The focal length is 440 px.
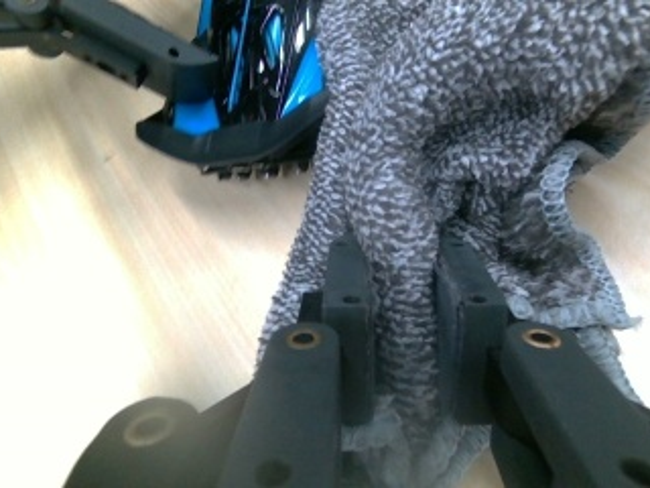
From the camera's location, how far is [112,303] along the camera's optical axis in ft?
0.54

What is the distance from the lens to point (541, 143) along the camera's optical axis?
3.19 inches

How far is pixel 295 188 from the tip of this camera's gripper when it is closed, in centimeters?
5.6

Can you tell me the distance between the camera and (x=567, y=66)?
0.07 meters

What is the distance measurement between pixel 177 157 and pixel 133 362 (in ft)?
0.23

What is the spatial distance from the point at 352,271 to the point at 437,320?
0.69 inches

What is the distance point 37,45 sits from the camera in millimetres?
126

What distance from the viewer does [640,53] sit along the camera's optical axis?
69 mm

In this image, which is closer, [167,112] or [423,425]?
[423,425]

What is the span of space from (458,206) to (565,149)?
23 mm

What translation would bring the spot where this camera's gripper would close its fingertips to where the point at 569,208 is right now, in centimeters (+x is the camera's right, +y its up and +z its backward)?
(5.1, 1.6, -0.6)

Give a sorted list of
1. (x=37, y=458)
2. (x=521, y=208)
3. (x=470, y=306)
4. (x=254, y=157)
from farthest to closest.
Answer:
1. (x=37, y=458)
2. (x=254, y=157)
3. (x=521, y=208)
4. (x=470, y=306)

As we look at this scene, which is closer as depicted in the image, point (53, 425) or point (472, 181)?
point (472, 181)

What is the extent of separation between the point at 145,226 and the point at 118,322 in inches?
1.44

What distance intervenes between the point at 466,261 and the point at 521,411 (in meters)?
0.03

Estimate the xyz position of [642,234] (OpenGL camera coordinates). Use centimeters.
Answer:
(8.3, 0.2, -10.8)

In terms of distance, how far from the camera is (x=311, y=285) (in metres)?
0.09

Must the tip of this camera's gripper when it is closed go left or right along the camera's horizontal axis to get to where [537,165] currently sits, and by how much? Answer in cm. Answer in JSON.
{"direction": "right", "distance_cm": 2.4}

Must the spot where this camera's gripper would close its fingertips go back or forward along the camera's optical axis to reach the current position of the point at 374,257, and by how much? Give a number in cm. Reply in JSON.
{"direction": "back", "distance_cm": 3.2}

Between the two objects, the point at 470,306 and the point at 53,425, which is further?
the point at 53,425

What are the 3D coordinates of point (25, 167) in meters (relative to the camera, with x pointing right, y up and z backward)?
(-0.140, 0.036, -0.216)

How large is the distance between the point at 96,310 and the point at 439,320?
0.14m

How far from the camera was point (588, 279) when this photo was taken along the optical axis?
0.08m

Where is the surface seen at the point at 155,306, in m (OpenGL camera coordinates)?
(-0.058, -0.021, -0.157)

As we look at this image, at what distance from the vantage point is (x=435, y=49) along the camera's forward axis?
7.7 centimetres

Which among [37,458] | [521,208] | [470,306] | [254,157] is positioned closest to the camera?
[470,306]

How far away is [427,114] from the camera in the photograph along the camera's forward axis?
7.8cm
